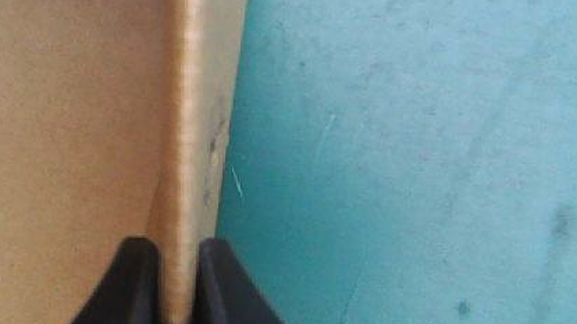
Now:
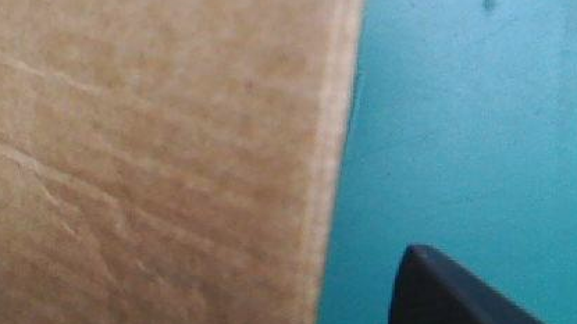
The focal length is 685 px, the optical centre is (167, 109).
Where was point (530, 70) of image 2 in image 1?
out of view
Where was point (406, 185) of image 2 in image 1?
out of view
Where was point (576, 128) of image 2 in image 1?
out of view
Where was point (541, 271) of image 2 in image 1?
out of view
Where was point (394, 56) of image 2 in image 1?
out of view
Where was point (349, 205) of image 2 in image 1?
out of view
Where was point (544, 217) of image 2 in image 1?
out of view
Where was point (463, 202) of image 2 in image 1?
out of view
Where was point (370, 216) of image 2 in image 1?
out of view
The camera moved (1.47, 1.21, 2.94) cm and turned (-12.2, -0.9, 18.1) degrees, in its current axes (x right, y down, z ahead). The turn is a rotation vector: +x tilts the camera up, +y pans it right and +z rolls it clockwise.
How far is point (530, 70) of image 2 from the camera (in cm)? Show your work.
In image 1: out of view, so can't triangulate
Depth by eye ≈ 18.3 cm
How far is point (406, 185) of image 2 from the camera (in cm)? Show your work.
In image 1: out of view, so can't triangulate
Depth by eye ≈ 19.5 cm
